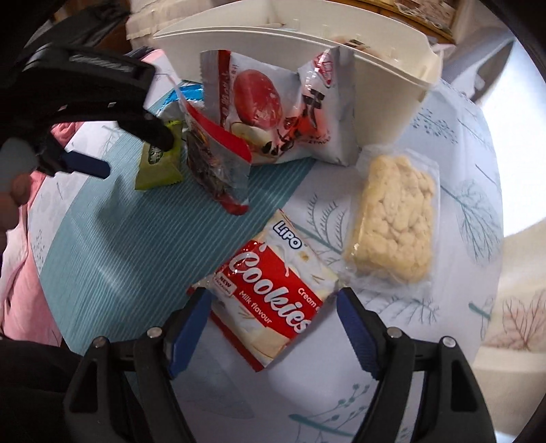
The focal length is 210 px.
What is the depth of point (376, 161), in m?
0.14
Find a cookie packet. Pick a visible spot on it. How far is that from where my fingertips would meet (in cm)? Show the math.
Where the fingertips would meet: at (275, 292), depth ≈ 12.9 cm
Cookie packet: at (273, 285), depth ≈ 12.1 cm
Forward = object depth - fingertip depth = 12.1 - 12.9 = -0.8 cm
Right of the fingertips ≈ -0.1 cm
Down from the fingertips ≈ -0.6 cm
Total distance = sqrt(forward^2 + right^2 + down^2) = sqrt((-0.8)^2 + (-0.1)^2 + (-0.6)^2) = 1.0 cm
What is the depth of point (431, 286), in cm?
12.4
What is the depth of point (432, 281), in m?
0.13
